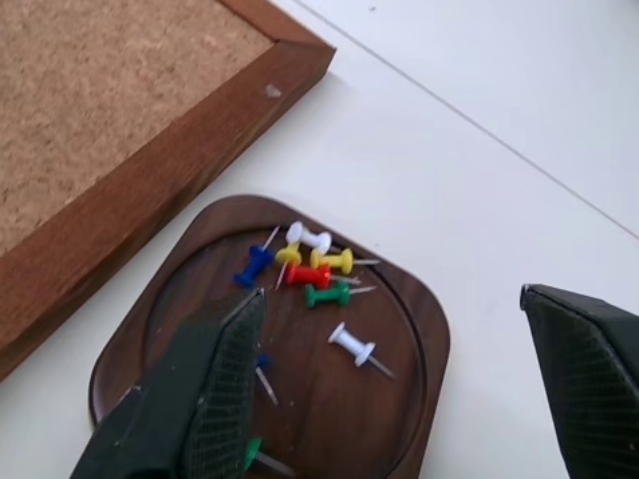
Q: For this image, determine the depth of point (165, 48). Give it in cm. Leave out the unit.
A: 20.4
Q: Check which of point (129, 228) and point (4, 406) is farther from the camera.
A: point (129, 228)
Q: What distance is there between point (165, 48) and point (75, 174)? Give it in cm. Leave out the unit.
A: 6.8
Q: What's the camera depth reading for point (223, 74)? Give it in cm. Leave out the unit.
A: 20.8
